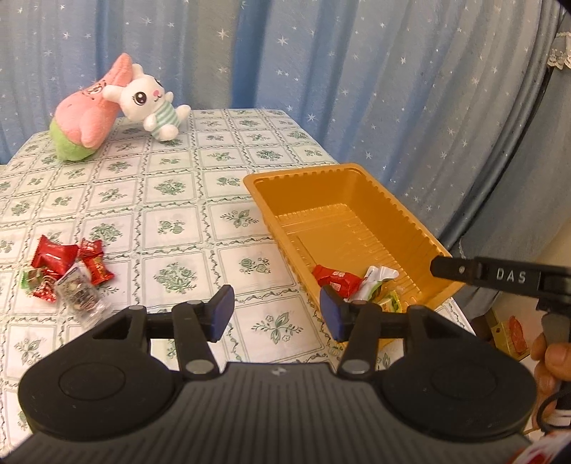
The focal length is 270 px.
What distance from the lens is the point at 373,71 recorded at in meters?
0.728

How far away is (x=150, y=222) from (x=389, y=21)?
0.854 m

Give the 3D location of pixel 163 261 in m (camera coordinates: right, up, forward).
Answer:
(-0.145, -0.045, 0.314)

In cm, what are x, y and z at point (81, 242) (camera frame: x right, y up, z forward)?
(-26.7, -2.3, 29.1)

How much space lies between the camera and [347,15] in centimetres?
61.7

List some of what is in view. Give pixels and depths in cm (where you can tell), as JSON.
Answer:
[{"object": "red wrapper", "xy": [335, 280]}, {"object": "curtain", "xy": [321, 71], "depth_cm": 75.4}, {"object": "tablecloth", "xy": [178, 200], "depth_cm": 39.4}]

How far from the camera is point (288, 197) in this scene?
0.404 meters

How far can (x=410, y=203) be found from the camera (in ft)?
3.896

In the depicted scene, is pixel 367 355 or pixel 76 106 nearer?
pixel 367 355

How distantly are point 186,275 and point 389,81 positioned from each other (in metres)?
0.830

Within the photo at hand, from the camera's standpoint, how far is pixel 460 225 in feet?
3.550

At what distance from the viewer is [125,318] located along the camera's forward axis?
0.082m

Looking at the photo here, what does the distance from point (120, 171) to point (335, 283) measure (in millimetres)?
416

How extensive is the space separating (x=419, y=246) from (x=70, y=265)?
18.98 inches

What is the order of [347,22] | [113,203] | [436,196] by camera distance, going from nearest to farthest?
[113,203], [347,22], [436,196]

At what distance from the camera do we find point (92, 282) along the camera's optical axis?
0.262m

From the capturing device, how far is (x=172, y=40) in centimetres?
61.2

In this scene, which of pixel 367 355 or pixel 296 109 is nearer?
pixel 367 355
